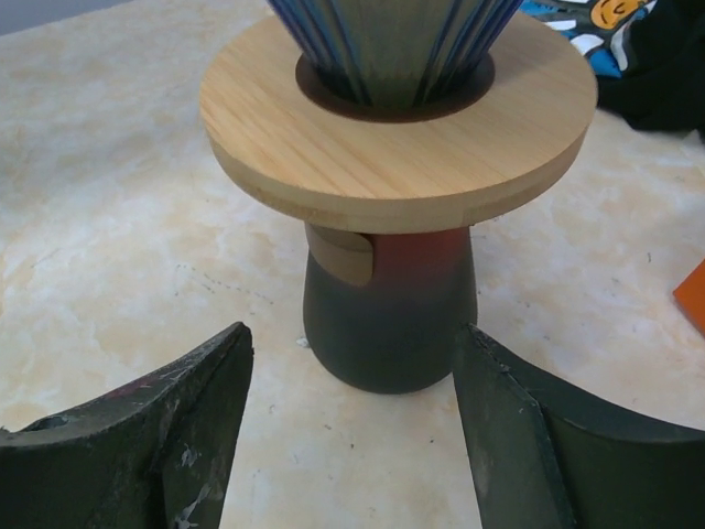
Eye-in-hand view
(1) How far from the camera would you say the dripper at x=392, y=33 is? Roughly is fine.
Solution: Roughly 110 mm
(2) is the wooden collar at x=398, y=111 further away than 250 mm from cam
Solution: Nope
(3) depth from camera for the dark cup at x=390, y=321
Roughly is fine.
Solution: Roughly 192 mm
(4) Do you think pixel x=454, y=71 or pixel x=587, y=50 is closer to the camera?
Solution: Pixel x=454, y=71
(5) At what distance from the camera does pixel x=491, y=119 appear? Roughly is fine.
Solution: Roughly 126 mm
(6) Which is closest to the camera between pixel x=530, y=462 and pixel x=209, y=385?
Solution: Pixel x=530, y=462
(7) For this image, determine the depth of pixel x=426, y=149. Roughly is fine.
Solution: Roughly 120 mm
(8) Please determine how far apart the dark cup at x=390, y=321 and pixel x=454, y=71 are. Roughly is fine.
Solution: Roughly 100 mm
